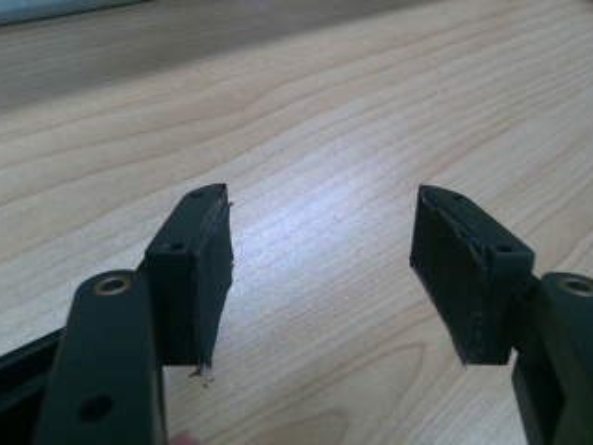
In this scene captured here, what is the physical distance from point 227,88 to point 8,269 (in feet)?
0.365

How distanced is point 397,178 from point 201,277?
0.126m

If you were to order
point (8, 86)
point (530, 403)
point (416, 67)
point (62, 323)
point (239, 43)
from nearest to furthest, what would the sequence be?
point (530, 403) < point (62, 323) < point (8, 86) < point (239, 43) < point (416, 67)

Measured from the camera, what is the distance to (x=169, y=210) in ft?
0.482

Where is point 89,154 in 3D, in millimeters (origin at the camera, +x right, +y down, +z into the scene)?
(-77, -25, 149)

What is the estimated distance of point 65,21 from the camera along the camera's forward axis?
0.572ft

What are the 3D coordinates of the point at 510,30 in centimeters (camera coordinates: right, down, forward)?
(14.6, -13.1, 27.3)

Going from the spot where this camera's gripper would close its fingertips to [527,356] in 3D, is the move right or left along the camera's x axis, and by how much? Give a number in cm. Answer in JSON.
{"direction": "right", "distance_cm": 3.3}

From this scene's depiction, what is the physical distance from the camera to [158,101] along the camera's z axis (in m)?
0.168

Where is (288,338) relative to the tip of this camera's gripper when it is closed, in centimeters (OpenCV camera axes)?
(-1.3, 3.7, 2.5)

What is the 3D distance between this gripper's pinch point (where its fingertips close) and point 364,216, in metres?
0.060

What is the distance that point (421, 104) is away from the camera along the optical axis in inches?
8.32

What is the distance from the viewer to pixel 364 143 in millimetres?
188

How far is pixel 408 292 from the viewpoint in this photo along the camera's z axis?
15.7 centimetres

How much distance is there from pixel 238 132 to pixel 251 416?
0.360ft

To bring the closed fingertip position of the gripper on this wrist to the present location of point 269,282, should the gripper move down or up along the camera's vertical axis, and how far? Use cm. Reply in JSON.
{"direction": "down", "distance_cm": 2.0}

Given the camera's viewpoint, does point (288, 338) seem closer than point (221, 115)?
Yes

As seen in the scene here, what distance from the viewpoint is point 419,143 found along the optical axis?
19.8 cm

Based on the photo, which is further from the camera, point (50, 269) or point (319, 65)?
point (319, 65)

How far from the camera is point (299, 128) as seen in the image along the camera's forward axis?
0.596ft

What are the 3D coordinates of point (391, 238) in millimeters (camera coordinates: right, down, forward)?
(40, 7, 167)

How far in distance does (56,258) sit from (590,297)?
5.57 inches

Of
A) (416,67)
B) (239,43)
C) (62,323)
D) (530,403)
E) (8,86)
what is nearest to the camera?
(530,403)

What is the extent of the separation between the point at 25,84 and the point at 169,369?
123mm

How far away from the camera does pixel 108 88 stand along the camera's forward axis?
16.5 centimetres

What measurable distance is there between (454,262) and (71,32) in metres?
0.181

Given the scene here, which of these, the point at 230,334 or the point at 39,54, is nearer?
the point at 230,334
